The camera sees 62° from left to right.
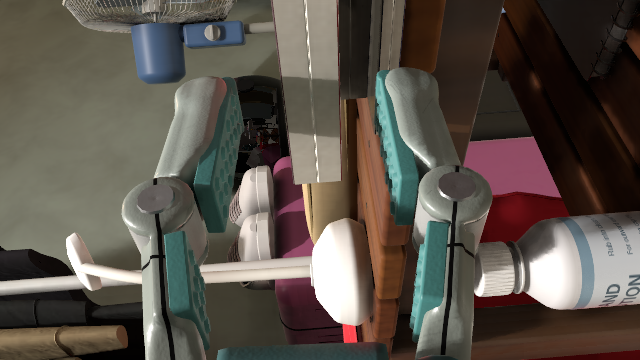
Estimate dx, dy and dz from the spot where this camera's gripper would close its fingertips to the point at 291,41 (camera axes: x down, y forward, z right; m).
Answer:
(-0.019, -0.002, -0.004)

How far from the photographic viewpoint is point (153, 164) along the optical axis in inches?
52.33

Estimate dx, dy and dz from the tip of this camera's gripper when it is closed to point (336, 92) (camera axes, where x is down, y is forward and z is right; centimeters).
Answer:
(-1.0, 0.9, 0.7)

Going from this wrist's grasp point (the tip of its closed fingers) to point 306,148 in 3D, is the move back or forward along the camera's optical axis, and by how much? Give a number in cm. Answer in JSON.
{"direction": "forward", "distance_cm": 2.2}

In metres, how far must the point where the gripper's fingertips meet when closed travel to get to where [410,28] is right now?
0.045

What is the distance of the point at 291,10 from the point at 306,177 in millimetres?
52

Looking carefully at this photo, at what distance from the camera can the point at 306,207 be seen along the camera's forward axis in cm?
33.7

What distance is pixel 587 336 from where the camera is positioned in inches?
13.23

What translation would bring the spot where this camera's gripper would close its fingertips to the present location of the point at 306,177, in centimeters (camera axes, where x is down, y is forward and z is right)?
(1.1, 3.1, -0.1)

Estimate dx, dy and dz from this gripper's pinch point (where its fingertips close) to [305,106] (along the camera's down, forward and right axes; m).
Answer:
(-0.006, 0.012, -0.001)

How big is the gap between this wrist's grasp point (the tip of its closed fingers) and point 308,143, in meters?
0.021

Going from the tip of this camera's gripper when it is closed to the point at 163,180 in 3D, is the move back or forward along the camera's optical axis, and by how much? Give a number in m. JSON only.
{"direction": "back", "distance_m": 0.021}

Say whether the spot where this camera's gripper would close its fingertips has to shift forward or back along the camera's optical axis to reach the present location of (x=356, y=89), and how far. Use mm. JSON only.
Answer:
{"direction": "forward", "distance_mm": 55}

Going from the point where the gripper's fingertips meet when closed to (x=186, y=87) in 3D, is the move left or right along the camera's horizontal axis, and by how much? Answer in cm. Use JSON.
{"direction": "left", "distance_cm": 2.7}

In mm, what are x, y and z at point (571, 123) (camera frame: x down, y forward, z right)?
(-40, 380, 179)

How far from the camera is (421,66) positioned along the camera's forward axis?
15.2cm

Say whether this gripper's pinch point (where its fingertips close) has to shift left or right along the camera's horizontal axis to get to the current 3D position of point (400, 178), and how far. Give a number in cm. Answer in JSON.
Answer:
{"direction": "right", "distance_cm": 1.8}

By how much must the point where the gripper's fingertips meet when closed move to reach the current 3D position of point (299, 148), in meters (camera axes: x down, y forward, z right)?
(0.003, 0.022, -0.003)
